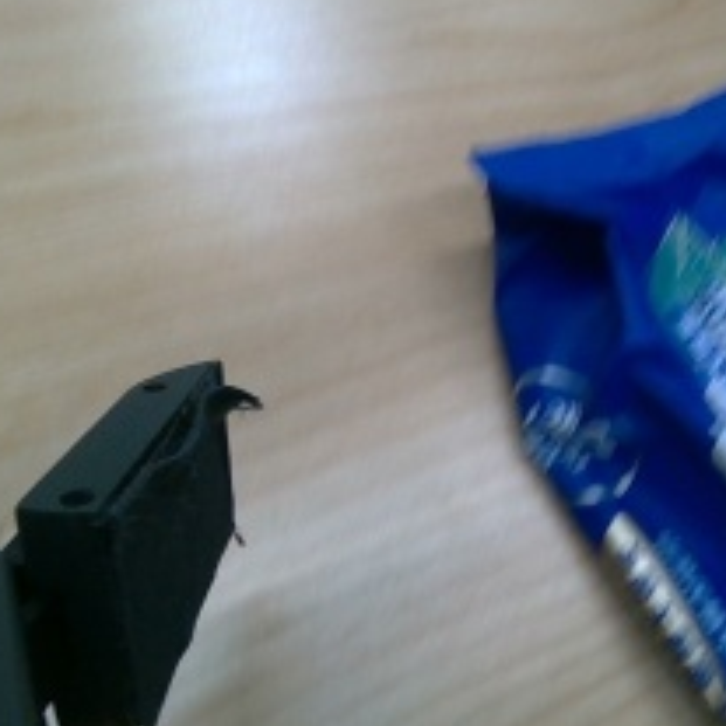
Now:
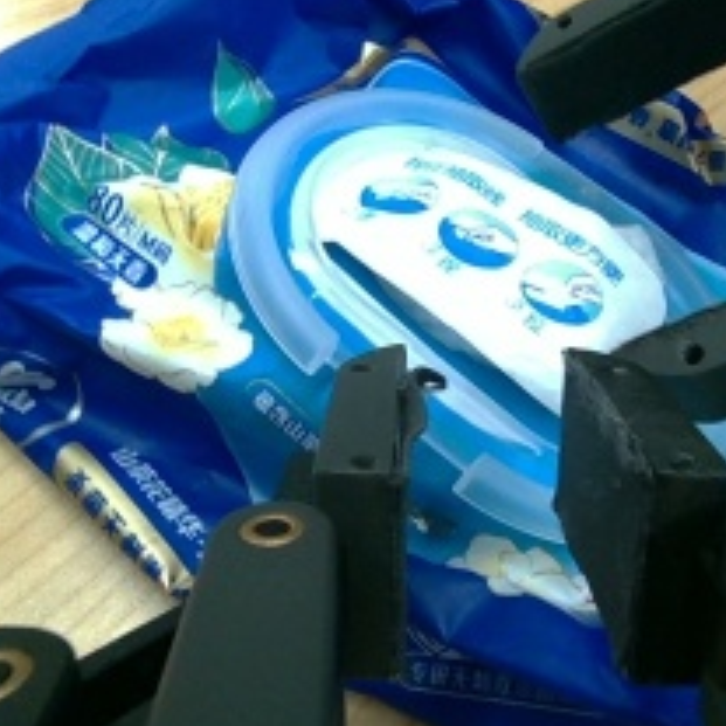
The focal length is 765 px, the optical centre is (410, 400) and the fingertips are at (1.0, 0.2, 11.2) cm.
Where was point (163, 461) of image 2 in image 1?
[704, 554]
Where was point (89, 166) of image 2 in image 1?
[696, 262]
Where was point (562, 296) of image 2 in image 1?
out of view
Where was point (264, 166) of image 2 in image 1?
out of view
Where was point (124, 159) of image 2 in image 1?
out of view
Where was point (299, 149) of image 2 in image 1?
out of view
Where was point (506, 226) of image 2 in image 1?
out of view
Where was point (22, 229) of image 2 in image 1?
[645, 308]
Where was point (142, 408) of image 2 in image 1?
[692, 498]
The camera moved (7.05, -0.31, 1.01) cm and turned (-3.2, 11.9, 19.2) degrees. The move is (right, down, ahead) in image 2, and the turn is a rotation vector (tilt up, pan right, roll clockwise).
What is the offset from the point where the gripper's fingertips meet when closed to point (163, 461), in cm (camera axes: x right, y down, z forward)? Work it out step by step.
Match in image 1: (704, 554)
Lens distortion: small
Corrected for the turn = (704, 554) rotated by (3.2, -11.9, -19.2) degrees = (559, 430)
Shift in x = 559 - 163 = 396 px
Pixels from centre = 559 - 410 = 149 px
Depth = (focal length * move right - pixels from centre * move ahead) / shift = (765 * 7.05 - 149 * 1.01) / 396 = (5393.25 - 150.49) / 396 = 5242.76 / 396 = 13.2 cm
Right of the camera = (x - centre x) * depth / focal length = (163 - 410) * 13.2 / 765 = -4.3 cm
Down from the camera = (y - centre y) * depth / focal length = (461 - 400) * 13.2 / 765 = 1.1 cm
From the fingertips = (right, down, depth) - fingertips = (-4.3, 1.1, 13.2) - (1.0, 0.2, 11.2) = (-5.3, 0.9, 2.0) cm
Between the fingers? no
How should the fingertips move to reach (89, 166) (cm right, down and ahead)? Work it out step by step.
Match in image 1: (696, 262)
Lens distortion: small
Corrected for the turn = (696, 262) rotated by (3.2, -11.9, -19.2) degrees = (466, 167)
Shift in x = 466 - 89 = 377 px
Pixels from centre = 466 - 410 = 56 px
Depth = (focal length * move right - pixels from centre * move ahead) / shift = (765 * 7.05 - 56 * 1.01) / 377 = (5393.25 - 56.56) / 377 = 5336.69 / 377 = 14.2 cm
Right of the camera = (x - centre x) * depth / focal length = (89 - 410) * 14.2 / 765 = -6.0 cm
Down from the camera = (y - centre y) * depth / focal length = (166 - 400) * 14.2 / 765 = -4.3 cm
From the fingertips = (right, down, depth) - fingertips = (-6.0, -4.3, 14.2) - (1.0, 0.2, 11.2) = (-7.0, -4.5, 3.0) cm
Between the fingers? no
